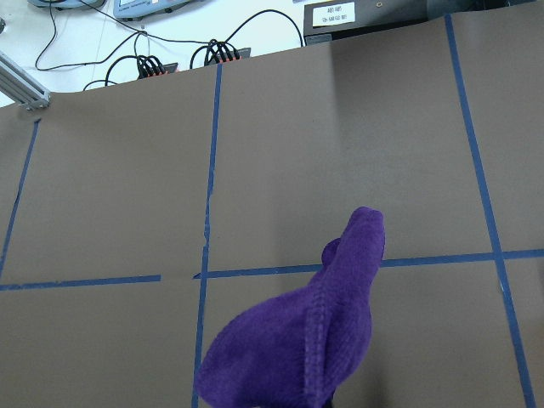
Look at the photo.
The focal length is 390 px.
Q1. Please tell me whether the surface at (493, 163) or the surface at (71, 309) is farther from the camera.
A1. the surface at (71, 309)

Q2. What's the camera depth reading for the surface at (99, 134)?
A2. 75.1 centimetres

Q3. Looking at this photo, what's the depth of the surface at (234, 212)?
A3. 61.4 centimetres

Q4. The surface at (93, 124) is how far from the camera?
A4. 76.6 centimetres

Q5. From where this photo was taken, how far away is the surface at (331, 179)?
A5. 59.2 centimetres

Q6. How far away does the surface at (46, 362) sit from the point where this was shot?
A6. 60.2 centimetres

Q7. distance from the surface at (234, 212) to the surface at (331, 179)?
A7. 15.9 centimetres

